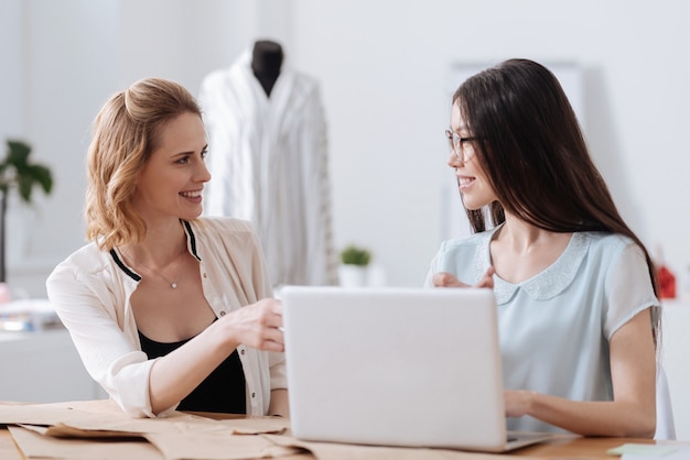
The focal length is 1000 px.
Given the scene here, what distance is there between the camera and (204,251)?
2.39 m

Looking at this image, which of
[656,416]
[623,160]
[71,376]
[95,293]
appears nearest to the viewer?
[656,416]

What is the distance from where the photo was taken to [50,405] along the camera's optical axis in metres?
2.03

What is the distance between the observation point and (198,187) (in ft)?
7.68

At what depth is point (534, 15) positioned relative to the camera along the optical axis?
521 centimetres

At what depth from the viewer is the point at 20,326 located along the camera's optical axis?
3822 millimetres

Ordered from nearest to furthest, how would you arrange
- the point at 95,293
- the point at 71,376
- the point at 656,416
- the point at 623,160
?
the point at 656,416 < the point at 95,293 < the point at 71,376 < the point at 623,160

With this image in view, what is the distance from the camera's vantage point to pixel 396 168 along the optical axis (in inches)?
221

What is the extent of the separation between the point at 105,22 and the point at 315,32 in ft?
4.03

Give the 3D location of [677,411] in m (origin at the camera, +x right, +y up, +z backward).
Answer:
(0.83, -0.45, -2.49)

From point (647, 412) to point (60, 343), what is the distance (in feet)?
8.89

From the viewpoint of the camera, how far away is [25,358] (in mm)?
3760

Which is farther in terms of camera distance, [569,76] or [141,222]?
[569,76]

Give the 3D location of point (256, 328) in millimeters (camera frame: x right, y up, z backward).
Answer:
(-155, -172, -1746)

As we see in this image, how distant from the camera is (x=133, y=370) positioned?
194cm

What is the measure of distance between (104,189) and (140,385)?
58 cm

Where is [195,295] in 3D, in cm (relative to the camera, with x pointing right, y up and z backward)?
(-35, -15, -234)

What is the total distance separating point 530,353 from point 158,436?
73 cm

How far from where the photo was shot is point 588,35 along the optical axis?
5078 mm

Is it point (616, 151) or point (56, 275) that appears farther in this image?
point (616, 151)

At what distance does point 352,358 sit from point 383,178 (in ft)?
13.7

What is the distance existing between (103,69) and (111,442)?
3.91 metres
